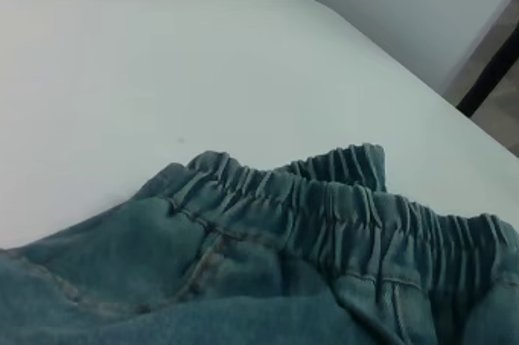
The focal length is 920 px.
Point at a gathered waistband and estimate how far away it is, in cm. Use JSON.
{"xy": [318, 208], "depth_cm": 42.1}
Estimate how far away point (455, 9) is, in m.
0.912
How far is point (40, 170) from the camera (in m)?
0.434
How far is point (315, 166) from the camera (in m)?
0.449
